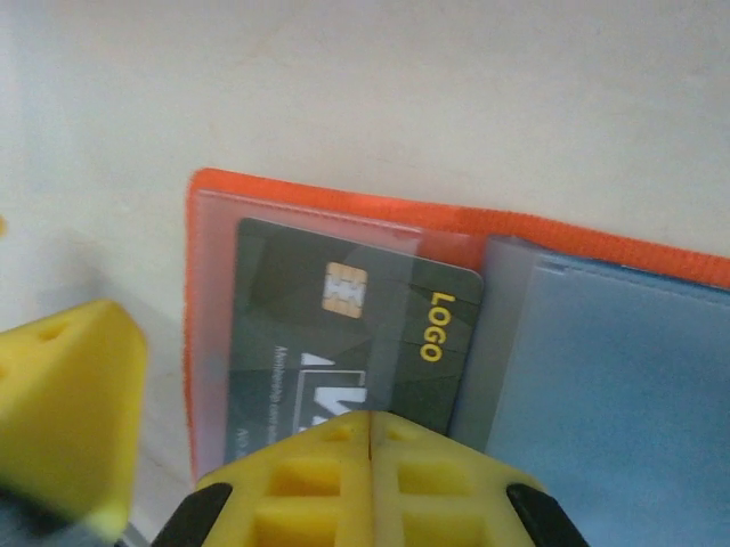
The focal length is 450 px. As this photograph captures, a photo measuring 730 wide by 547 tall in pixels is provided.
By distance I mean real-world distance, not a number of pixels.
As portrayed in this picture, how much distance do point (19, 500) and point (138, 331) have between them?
0.124 feet

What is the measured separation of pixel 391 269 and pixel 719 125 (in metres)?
0.057

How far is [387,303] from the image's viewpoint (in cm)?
8.7

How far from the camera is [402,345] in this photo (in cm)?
8.8

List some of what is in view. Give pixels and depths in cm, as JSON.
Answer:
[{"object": "orange card holder", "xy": [343, 206], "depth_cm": 10.9}, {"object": "dark credit card", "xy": [331, 331], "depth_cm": 9.3}]

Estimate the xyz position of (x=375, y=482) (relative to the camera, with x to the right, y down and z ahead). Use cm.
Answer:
(0.2, 3.0, 6.4)

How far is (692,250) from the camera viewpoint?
0.241ft

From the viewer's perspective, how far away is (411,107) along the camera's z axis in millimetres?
96

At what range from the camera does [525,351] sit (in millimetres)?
85

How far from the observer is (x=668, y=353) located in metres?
0.074

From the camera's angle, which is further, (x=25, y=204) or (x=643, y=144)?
(x=25, y=204)

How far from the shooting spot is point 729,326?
6.9cm

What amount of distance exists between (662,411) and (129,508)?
0.096 m

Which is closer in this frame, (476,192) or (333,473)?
(333,473)

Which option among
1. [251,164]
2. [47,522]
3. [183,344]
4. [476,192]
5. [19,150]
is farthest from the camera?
[19,150]

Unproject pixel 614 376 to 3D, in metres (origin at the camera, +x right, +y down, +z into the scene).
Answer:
(0.045, 0.018, 0.079)

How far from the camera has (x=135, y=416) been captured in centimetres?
8.6
